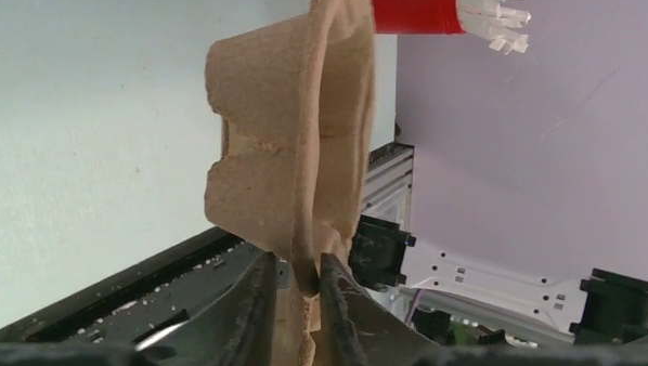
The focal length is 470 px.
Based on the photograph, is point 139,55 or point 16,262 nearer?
point 16,262

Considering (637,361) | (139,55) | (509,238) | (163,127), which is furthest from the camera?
(509,238)

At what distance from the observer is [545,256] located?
80.7cm

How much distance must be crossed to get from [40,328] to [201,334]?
364 mm

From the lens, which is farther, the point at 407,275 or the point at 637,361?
the point at 407,275

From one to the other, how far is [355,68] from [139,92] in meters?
0.28

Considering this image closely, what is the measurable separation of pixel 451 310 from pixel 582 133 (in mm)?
408

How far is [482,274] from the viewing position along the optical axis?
0.54 metres

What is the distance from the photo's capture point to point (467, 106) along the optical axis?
808 millimetres

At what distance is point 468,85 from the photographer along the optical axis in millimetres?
796

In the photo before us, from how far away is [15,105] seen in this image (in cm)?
32.1

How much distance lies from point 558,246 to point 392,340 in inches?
31.91

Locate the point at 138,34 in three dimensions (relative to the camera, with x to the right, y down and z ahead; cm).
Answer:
(-15.8, -12.6, 39.2)

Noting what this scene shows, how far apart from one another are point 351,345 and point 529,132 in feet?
2.52

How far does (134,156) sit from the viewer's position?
0.41 metres

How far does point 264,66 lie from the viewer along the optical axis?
15.9 cm

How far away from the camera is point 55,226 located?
359mm

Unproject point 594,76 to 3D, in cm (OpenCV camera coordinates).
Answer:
(38.7, -15.3, 69.2)

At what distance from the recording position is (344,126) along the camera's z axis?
0.660ft

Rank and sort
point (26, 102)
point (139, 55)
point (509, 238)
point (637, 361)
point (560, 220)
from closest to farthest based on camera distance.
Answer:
point (637, 361), point (26, 102), point (139, 55), point (560, 220), point (509, 238)

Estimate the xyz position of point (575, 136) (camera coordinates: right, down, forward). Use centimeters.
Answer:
(38.2, -6.9, 72.7)

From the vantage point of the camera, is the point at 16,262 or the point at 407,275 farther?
the point at 407,275

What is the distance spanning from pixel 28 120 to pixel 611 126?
0.73 meters
